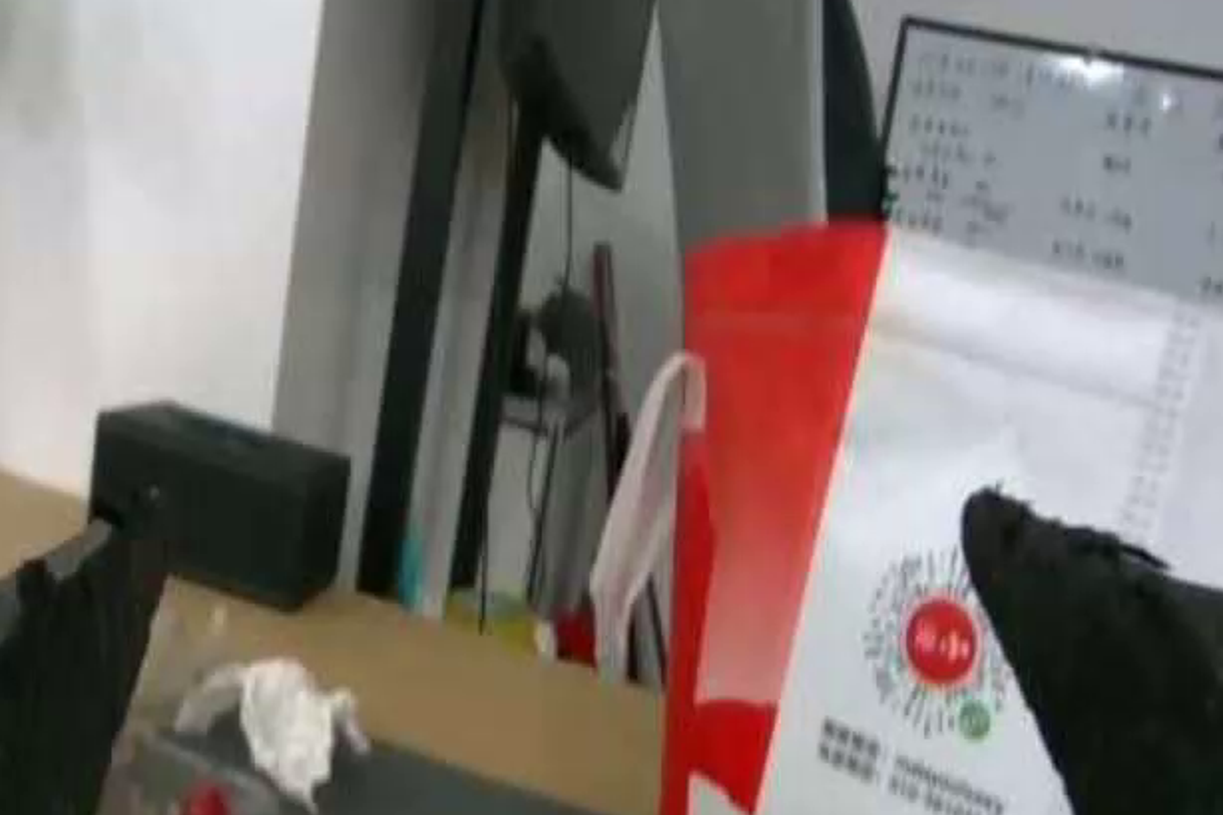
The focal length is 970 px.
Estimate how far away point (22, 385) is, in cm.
100.8
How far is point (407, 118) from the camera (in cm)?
115.6
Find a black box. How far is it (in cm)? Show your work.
Location: (251, 501)
Endpoints: (94, 465), (339, 541)
Size in the image = sqrt((339 - 94)^2 + (541 - 465)^2) = 257 px
Actual size ≈ 22.1 cm
Distance from the camera = focal length * actual size / size in the image = 970 * 22.1 / 257 = 83.4 cm
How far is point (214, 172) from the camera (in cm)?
94.4
